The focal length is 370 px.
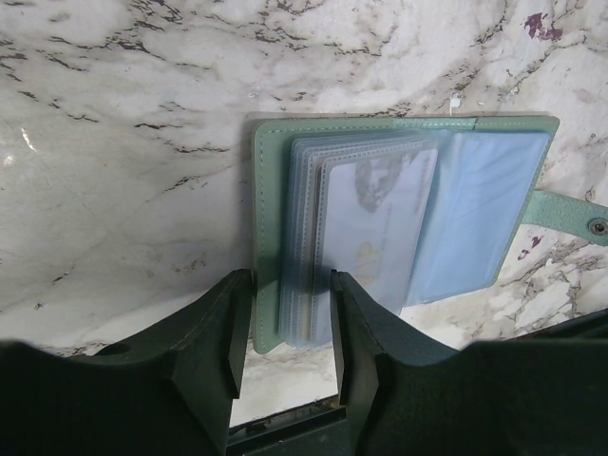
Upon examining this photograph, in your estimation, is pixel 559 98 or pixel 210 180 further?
pixel 559 98

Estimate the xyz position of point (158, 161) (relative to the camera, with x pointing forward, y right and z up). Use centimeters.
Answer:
(12.1, -4.9, 2.3)

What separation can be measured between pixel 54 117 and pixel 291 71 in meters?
0.072

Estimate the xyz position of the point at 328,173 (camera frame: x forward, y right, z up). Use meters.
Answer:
(0.127, 0.007, 0.020)

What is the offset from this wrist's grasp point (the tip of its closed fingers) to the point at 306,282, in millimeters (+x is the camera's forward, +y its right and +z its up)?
(1, 6, -1)

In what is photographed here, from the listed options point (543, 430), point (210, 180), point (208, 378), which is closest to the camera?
point (543, 430)

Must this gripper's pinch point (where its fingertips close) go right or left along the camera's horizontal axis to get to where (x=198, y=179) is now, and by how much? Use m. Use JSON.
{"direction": "left", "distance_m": 0.031}

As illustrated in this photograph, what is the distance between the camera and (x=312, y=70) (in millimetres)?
127

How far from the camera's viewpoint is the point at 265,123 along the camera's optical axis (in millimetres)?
125

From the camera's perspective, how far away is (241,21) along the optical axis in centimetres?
11.1

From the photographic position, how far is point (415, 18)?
0.133 metres

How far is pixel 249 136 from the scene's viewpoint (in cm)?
12.9

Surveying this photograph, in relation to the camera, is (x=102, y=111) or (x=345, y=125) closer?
(x=102, y=111)

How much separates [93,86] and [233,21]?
0.045 meters

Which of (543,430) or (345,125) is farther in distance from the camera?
(345,125)

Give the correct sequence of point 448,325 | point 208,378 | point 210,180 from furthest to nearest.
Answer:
point 448,325 → point 210,180 → point 208,378

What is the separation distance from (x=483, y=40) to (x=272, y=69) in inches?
3.57

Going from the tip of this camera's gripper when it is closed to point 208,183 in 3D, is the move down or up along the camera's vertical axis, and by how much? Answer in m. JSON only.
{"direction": "up", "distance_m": 0.036}

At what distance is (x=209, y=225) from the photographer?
0.140 m

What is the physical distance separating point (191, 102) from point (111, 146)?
28 mm

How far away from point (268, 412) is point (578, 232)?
204mm

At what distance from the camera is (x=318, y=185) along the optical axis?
0.128 m

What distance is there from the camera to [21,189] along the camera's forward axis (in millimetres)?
109

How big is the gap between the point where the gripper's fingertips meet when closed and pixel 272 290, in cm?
1.2

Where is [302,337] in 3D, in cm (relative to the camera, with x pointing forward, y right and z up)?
(16.6, -0.2, -4.7)

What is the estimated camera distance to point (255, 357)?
0.604 ft
